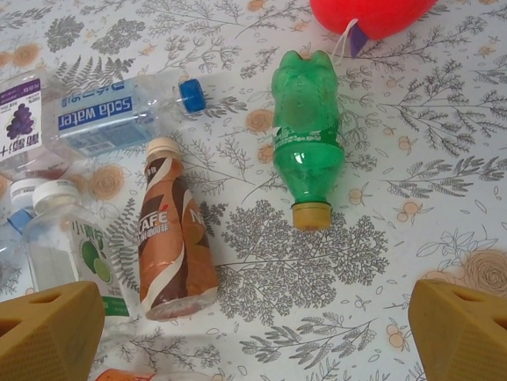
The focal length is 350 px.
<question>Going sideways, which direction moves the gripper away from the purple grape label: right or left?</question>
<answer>right</answer>
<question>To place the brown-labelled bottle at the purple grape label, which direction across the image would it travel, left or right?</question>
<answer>left</answer>
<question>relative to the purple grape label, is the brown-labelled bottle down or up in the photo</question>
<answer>down</answer>
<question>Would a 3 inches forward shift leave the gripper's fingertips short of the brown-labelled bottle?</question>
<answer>Yes.</answer>
